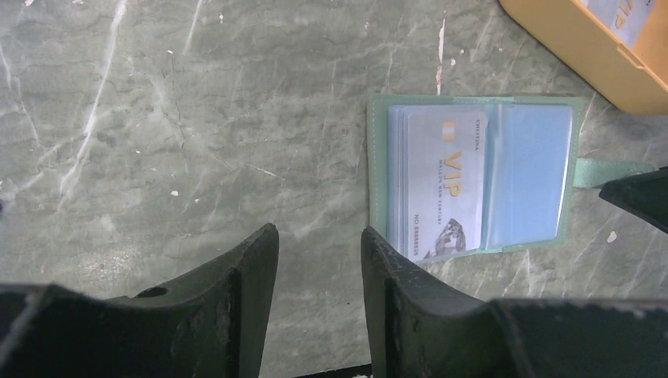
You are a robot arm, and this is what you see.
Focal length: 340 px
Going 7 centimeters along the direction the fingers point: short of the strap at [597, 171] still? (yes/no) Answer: Yes.
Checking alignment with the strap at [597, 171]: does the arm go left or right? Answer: right
